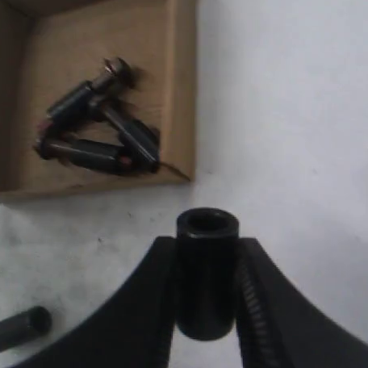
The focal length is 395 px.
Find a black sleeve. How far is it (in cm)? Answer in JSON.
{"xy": [207, 275], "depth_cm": 10.2}
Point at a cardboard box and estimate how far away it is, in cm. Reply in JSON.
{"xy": [185, 78], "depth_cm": 23.4}
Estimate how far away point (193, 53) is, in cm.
25.1
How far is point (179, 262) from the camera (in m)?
0.105
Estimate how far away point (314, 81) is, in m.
0.224
